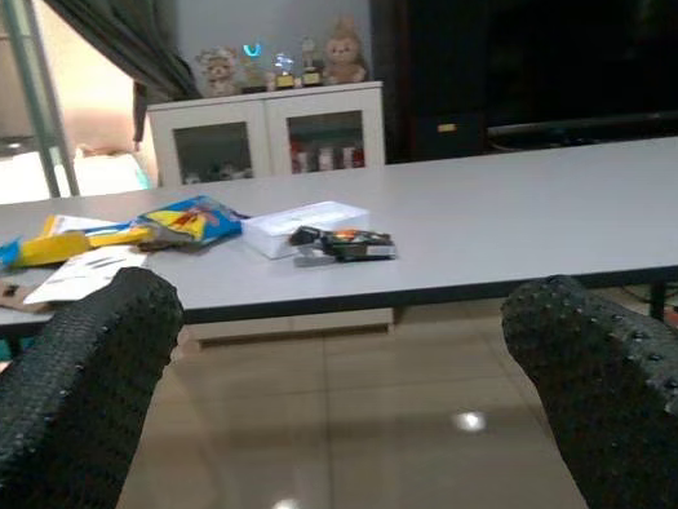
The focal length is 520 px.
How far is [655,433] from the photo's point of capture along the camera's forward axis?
0.067 meters

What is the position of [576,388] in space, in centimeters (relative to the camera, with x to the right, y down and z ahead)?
(3.7, 2.1, 8.4)

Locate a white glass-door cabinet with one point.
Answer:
(275,136)

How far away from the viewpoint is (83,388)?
63 mm

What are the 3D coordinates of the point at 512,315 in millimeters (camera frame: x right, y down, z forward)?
(34, 12, 105)

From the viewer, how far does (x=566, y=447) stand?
0.288 ft

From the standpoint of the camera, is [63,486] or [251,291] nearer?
[63,486]

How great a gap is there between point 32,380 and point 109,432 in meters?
0.014

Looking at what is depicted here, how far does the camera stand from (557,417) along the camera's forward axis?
90 mm

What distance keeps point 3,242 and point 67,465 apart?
861 mm

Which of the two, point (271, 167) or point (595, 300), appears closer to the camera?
point (595, 300)

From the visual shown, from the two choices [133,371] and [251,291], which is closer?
[133,371]

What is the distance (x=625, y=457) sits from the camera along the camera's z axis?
7.3 cm

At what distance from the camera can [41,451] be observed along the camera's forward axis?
56mm

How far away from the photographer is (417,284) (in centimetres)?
50.3

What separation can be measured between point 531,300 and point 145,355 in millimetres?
69

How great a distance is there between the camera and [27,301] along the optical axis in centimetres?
49.8

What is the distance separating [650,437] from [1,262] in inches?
28.94
